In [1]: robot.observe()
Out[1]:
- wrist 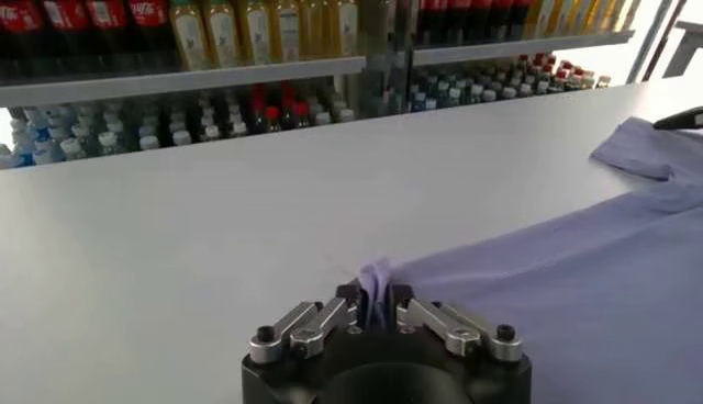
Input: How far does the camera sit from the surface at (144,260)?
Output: 0.262 m
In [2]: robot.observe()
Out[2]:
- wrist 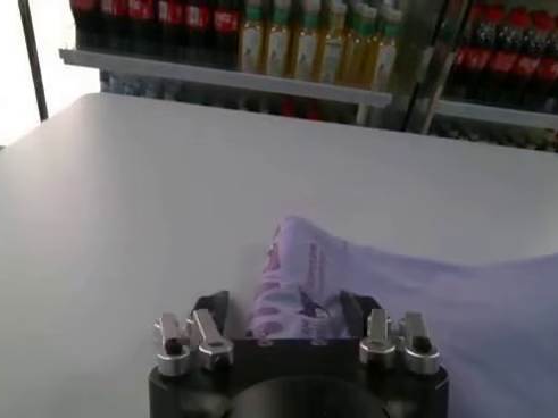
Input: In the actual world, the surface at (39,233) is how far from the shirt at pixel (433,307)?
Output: 0.288 m
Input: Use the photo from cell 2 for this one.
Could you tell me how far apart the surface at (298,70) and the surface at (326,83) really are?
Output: 0.086 m
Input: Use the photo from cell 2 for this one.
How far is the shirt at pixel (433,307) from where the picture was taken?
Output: 0.265 m
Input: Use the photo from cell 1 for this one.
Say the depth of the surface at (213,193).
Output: 0.323 m
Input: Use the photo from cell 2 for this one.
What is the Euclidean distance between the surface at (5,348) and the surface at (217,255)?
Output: 0.138 m
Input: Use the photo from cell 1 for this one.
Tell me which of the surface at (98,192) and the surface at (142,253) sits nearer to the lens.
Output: the surface at (142,253)
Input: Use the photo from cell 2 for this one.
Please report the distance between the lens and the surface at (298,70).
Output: 1.021 m
